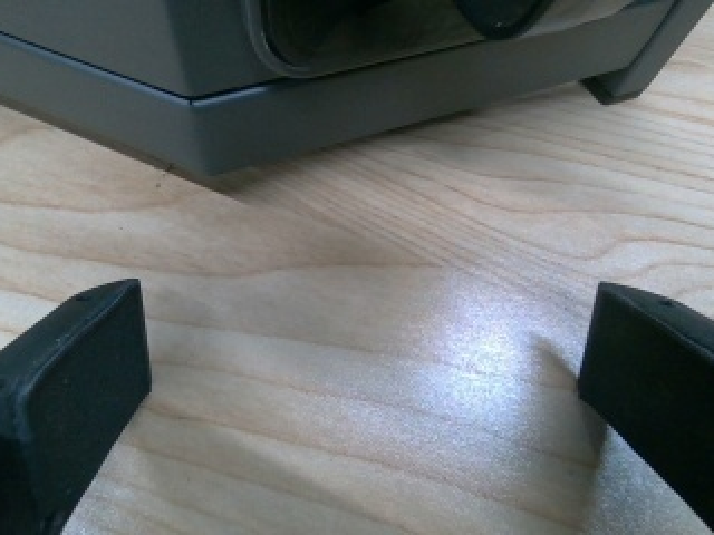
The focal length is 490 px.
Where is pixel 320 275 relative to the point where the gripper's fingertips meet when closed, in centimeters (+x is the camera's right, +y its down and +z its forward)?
(-1.2, -0.4, 4.0)

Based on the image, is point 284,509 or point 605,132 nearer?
point 284,509

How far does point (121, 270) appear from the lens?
5.86 inches

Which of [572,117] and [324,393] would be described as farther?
[572,117]

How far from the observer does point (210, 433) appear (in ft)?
0.420

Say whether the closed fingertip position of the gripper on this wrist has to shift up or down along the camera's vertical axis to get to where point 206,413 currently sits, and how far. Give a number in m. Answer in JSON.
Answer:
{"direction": "down", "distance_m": 0.034}

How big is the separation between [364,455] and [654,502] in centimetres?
6.5

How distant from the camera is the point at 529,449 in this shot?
13.3 centimetres

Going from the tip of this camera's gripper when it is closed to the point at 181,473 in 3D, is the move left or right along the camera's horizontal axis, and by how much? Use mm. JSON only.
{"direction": "left", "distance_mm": 46}

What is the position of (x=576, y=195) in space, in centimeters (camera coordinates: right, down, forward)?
(7.6, -2.5, 17.4)

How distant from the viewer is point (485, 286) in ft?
0.508

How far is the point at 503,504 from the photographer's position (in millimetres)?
125

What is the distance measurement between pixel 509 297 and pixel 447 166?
2.07 inches

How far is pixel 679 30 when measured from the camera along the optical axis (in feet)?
0.577

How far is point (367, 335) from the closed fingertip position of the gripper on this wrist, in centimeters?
3.5

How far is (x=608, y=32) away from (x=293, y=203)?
118 millimetres

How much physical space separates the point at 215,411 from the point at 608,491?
10.4 cm

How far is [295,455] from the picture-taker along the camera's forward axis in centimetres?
12.7

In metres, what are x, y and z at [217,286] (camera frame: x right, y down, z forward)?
(-0.044, 0.006, 0.149)

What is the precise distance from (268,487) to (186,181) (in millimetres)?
104

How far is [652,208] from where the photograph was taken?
174 millimetres

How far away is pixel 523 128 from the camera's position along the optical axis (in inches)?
7.37

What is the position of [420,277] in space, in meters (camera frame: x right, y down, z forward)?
(0.020, 0.003, 0.155)

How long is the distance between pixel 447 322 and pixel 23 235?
14.1 centimetres

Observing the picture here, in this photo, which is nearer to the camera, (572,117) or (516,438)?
(516,438)
